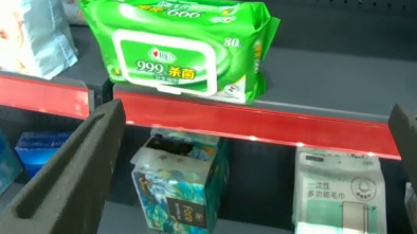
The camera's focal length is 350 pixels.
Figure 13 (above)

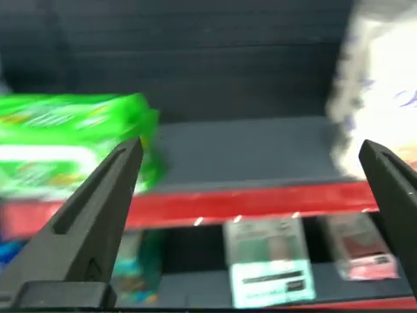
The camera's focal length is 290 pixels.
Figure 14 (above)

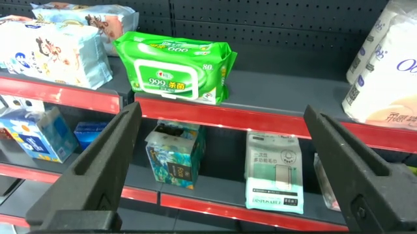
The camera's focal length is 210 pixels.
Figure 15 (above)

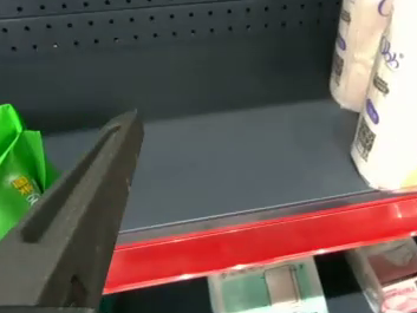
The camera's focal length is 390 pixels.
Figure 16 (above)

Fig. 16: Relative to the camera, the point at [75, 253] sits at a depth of 3 inches.
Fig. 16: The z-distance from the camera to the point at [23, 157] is 10 inches.
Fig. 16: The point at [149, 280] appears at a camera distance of 13 inches.
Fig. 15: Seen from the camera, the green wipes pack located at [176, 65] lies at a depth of 14 inches.
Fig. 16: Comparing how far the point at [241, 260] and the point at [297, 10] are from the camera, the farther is the point at [297, 10].
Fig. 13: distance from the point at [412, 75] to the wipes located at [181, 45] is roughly 12 inches
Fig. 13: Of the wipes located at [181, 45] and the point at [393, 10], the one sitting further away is the point at [393, 10].
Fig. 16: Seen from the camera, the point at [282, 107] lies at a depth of 16 inches.
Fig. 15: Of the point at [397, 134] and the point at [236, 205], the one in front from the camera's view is the point at [397, 134].
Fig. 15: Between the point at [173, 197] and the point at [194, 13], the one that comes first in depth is the point at [194, 13].
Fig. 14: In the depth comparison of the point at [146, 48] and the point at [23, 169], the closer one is the point at [23, 169].
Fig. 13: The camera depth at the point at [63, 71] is 18 inches.
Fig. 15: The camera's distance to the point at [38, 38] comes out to 16 inches.
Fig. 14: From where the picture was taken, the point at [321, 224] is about 29 inches away.
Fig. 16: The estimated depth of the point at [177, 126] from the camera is 16 inches.
